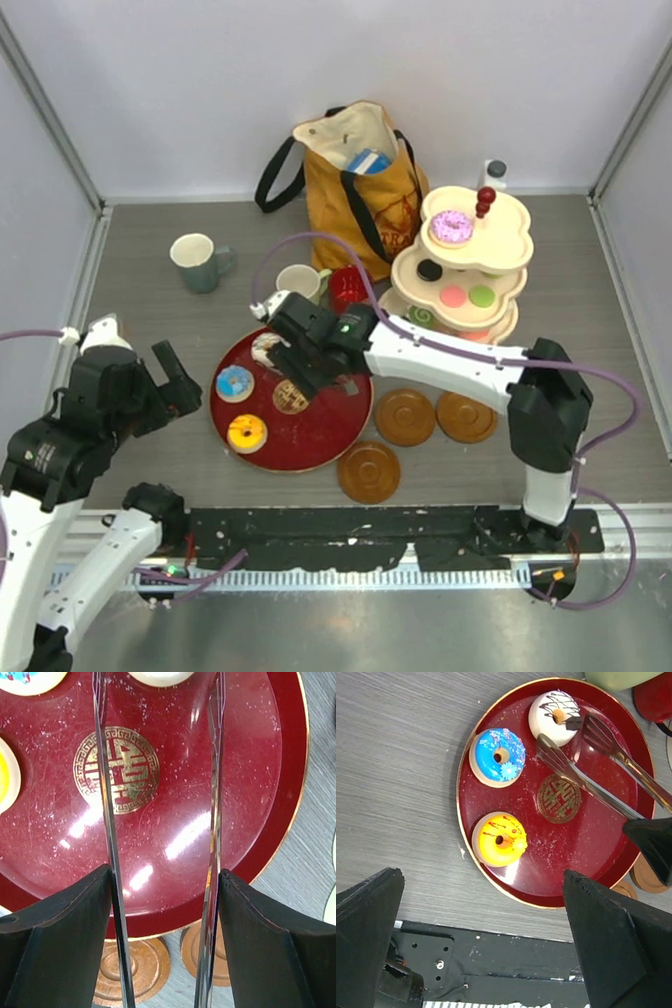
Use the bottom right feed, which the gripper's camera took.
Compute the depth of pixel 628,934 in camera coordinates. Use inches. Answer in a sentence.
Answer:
Seen from the camera, pixel 628,934 lies at a depth of 3.4 in.
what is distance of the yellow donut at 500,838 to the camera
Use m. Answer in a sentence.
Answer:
In camera coordinates, the yellow donut at 500,838 has a depth of 0.364 m.
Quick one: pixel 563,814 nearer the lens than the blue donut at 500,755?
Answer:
no
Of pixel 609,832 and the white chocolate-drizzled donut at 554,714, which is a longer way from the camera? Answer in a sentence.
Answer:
Comparing how far pixel 609,832 and the white chocolate-drizzled donut at 554,714 are from the camera, the farther is pixel 609,832.
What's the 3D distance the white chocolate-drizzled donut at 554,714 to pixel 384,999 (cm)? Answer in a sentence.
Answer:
distance from the white chocolate-drizzled donut at 554,714 to pixel 384,999 is roughly 34.9 cm
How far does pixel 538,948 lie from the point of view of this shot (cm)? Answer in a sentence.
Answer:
Pixel 538,948 appears at a camera distance of 41.2 cm.
